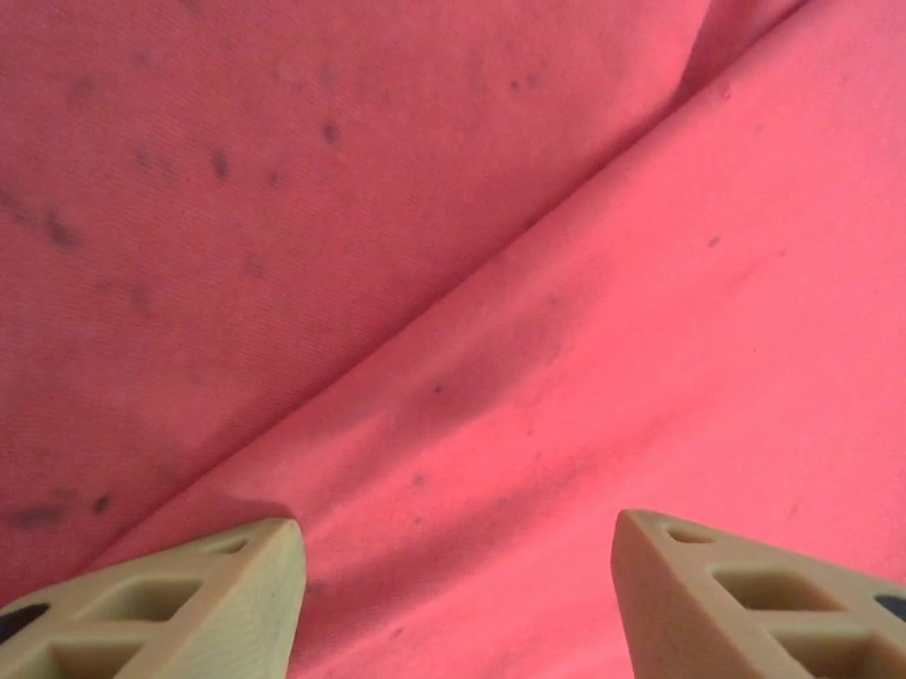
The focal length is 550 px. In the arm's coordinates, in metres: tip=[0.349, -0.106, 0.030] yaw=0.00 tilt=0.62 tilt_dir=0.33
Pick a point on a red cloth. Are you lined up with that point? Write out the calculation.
Red cloth: at (278, 208)
Spot straight below the gripper: (422, 510)
Offset right in the image ≈ -0.022 m
Offset up in the image ≈ 0.055 m
Image right, in the arm's axes = (cos(yaw), sin(yaw)) = (cos(0.00), sin(0.00)) = (1.000, 0.000)
Image up, in the arm's axes = (-sin(yaw), cos(yaw)) = (0.000, 1.000)
Move = offset right × image right + offset up × image up = -0.022 × (1.000, 0.000) + 0.055 × (0.000, 1.000) = (-0.022, 0.055) m
Goal = tip + move = (0.349, -0.106) + (-0.022, 0.055) = (0.327, -0.051) m
Length of the move = √((-0.022)² + 0.055²) = 0.059 m
Lined up (within 0.02 m)? 0.059 ≥ 0.02, so no
